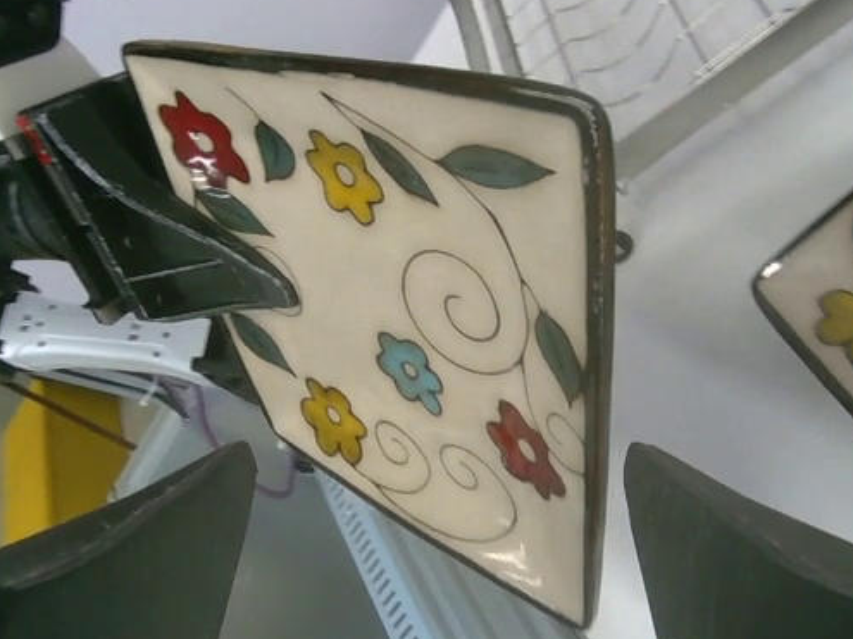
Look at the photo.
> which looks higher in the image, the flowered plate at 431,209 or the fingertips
the flowered plate at 431,209
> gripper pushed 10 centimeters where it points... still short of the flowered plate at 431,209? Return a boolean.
false
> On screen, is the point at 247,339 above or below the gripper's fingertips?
above
